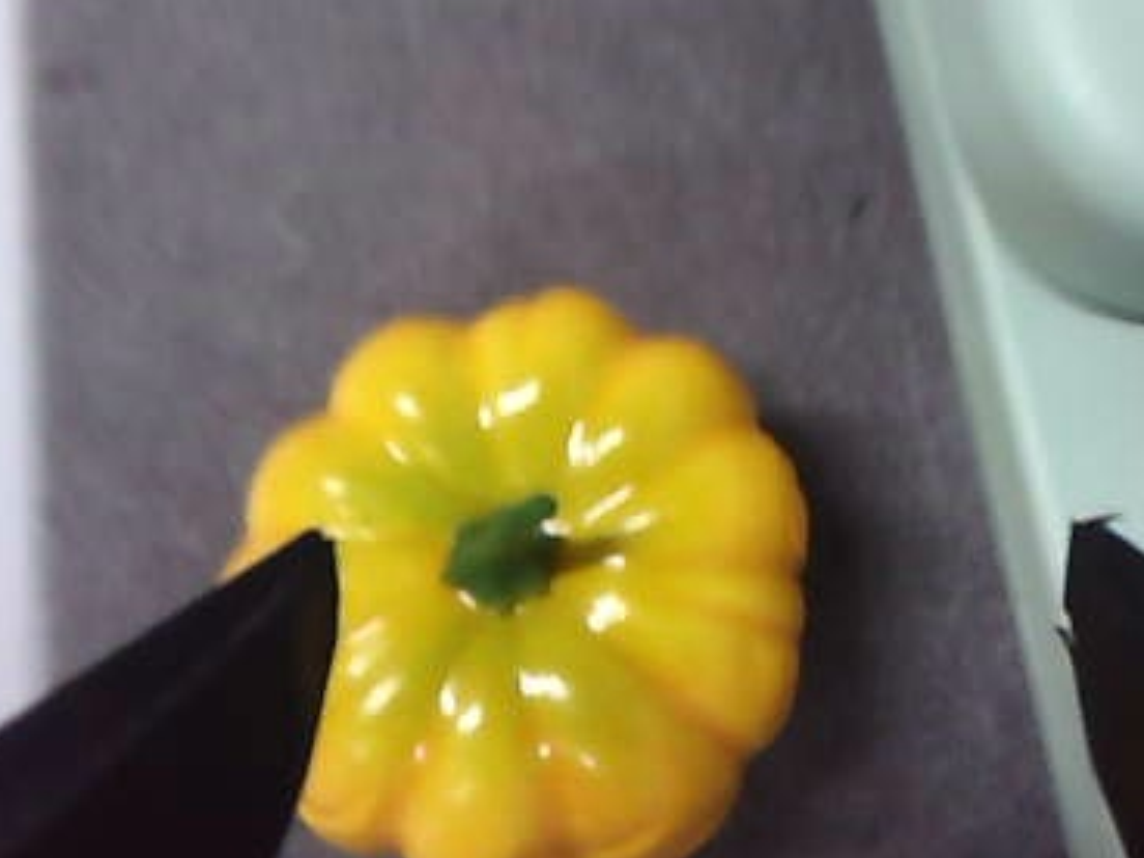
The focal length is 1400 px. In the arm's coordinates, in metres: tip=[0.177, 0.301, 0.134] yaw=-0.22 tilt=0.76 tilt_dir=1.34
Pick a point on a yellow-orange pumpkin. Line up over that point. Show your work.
Yellow-orange pumpkin: at (536, 585)
Spot straight below the gripper: (696, 645)
Offset right in the picture ≈ -0.021 m
Offset up in the picture ≈ 0.007 m
Picture right, in the arm's axes = (cos(yaw), sin(yaw)) = (cos(-0.22), sin(-0.22)) = (0.976, -0.218)
Picture up, in the arm's axes = (-sin(yaw), cos(yaw)) = (0.218, 0.976)
Move = offset right × picture right + offset up × picture up = -0.021 × (0.976, -0.218) + 0.007 × (0.218, 0.976) = (-0.019, 0.011) m
New position = tip + move = (0.177, 0.301) + (-0.019, 0.011) = (0.158, 0.312) m
Length of the move = √((-0.019)² + 0.011²) = 0.022 m
Lined up already (within 0.02 m)? 0.022 ≥ 0.02, so no
